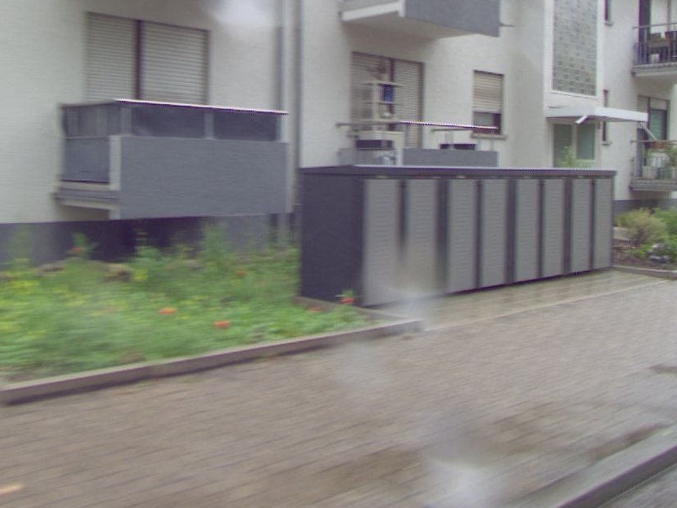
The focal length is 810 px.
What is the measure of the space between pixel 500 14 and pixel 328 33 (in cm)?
519

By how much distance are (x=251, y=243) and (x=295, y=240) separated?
4.80 ft

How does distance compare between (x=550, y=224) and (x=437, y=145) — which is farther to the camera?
(x=437, y=145)

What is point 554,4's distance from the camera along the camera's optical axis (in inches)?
667

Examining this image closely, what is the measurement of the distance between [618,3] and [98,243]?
50.2ft

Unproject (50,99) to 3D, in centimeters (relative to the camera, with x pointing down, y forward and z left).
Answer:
(-180, 941, 352)

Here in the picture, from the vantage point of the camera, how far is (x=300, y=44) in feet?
40.6

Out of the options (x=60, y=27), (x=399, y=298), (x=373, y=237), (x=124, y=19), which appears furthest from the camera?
(x=124, y=19)

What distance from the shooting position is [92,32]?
9832 millimetres

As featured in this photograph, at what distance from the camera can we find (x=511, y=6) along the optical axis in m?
16.9

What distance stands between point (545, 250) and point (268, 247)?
3.93 meters

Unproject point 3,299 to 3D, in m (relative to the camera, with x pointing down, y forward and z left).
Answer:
(0.38, 6.34, 2.73)

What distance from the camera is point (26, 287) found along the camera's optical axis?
6945 millimetres

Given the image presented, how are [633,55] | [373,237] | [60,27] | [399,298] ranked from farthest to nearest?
1. [633,55]
2. [60,27]
3. [399,298]
4. [373,237]

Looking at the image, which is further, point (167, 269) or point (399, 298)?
point (399, 298)

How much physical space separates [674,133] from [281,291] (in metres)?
18.6

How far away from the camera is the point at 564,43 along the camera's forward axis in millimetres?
17445

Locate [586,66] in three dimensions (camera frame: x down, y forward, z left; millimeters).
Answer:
(-3936, 18227, -5282)

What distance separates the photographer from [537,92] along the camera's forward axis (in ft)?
56.3

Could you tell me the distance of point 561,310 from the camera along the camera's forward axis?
28.5ft

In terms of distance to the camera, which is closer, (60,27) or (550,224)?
(60,27)

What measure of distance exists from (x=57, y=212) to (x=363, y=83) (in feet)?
20.1

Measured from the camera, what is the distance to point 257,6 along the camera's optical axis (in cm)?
1179
